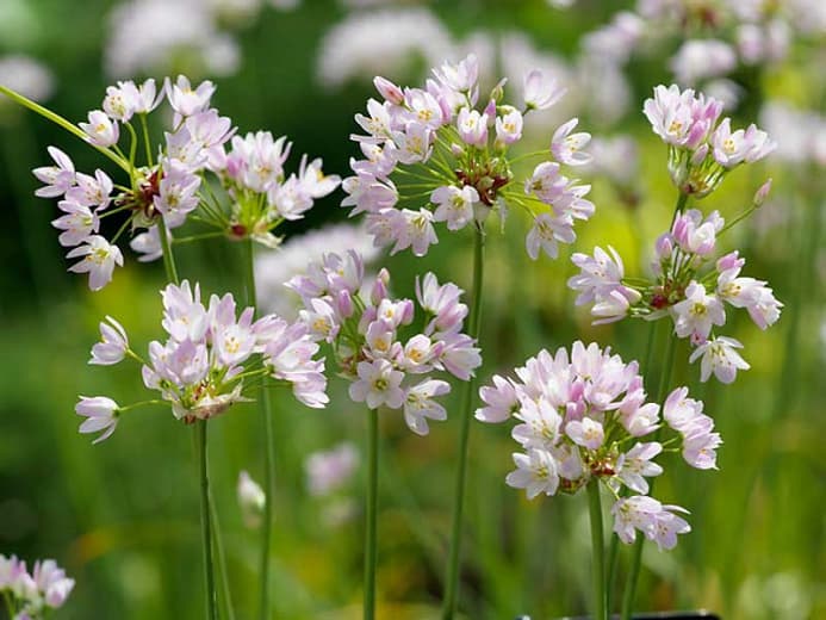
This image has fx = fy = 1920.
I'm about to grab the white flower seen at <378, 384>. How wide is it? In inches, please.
0.6 in

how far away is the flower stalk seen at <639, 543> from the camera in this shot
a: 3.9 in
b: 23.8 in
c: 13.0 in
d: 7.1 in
b

